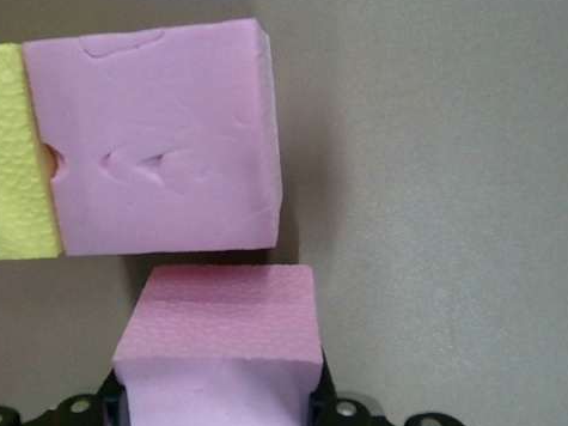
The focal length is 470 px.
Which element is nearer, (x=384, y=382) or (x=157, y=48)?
(x=157, y=48)

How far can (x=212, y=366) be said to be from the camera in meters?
0.119

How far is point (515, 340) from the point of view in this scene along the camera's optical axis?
194mm

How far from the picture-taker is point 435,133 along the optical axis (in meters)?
0.173

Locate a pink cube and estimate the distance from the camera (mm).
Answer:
[218,388], 121 mm

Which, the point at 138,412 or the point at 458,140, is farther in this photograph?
the point at 458,140

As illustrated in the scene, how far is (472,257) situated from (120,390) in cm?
13.7

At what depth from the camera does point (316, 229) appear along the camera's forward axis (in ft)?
0.608

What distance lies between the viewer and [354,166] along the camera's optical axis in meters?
0.178

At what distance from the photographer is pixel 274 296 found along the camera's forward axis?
14.8cm

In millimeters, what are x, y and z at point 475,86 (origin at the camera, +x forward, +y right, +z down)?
(167, 68, -45)

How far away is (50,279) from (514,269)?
193 millimetres

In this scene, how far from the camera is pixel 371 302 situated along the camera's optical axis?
0.634ft

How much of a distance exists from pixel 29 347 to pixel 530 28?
0.242 metres

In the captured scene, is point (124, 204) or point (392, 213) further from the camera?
point (392, 213)

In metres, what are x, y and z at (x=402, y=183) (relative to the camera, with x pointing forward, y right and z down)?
(0.178, 0.045, -0.011)

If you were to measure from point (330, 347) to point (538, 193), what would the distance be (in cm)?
10.1

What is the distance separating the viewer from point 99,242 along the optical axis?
129 millimetres
